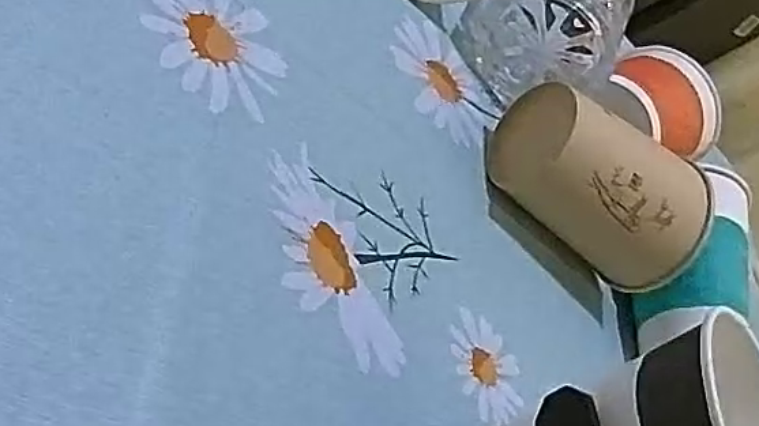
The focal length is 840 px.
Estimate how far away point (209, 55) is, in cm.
24.3
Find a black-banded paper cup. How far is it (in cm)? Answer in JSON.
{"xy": [691, 413], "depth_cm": 19.8}
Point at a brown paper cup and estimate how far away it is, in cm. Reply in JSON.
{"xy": [623, 203], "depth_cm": 33.6}
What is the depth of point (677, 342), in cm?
21.8
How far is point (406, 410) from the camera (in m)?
0.249
